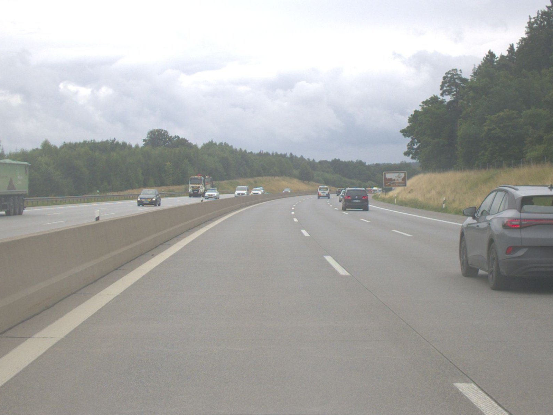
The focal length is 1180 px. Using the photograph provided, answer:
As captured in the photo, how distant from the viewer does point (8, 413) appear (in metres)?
7.96

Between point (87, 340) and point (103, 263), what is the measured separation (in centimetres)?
777

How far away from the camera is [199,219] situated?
43.6 metres

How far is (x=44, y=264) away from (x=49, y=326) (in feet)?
6.32

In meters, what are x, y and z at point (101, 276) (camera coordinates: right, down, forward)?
(-2.77, 1.08, 18.68)

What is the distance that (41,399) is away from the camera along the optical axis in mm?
8462

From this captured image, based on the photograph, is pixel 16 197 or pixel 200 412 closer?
pixel 200 412

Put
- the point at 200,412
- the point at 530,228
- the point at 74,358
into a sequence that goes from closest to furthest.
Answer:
the point at 200,412
the point at 74,358
the point at 530,228

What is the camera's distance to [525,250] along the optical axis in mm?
16336

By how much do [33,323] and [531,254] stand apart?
687 cm

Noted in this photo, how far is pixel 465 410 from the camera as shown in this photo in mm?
8256

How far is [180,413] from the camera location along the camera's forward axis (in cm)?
803

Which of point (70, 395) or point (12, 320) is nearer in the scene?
point (70, 395)

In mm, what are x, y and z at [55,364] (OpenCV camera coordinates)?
(-1892, 1335, 10118)

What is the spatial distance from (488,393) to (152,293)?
8685mm

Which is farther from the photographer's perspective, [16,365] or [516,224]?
[516,224]

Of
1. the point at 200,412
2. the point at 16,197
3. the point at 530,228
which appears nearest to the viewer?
the point at 200,412

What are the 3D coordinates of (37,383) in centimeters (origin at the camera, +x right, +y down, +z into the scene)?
(-187, 136, 923)

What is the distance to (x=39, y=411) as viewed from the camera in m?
8.02

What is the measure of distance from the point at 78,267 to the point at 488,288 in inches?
250

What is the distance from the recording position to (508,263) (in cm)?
1765

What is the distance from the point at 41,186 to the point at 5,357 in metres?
66.7

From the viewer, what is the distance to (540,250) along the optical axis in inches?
626
